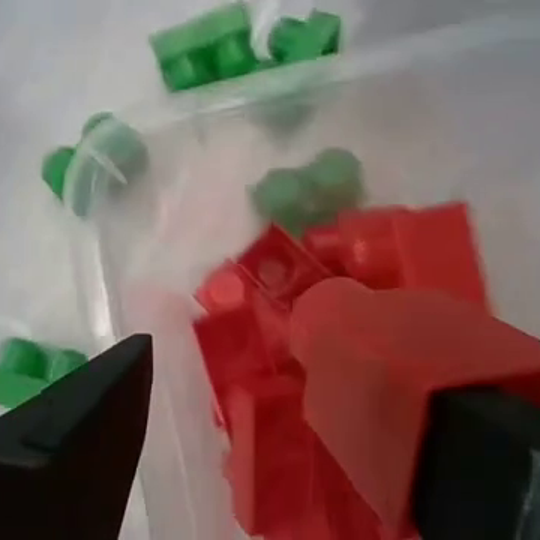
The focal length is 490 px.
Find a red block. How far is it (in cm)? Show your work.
Location: (408, 249)
Edge pixels: (343, 264), (477, 256)
Size in the image = √((477 - 343)² + (264 - 256)²) = 134 px
Actual size ≈ 6.4 cm
Depth = focal length × actual size / size in the image = 490 × 6.4 / 134 = 23.4 cm
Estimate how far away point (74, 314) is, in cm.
31.3
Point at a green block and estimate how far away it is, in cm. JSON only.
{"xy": [5, 389], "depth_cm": 27.4}
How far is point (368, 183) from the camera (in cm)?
30.8
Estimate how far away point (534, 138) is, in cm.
30.2
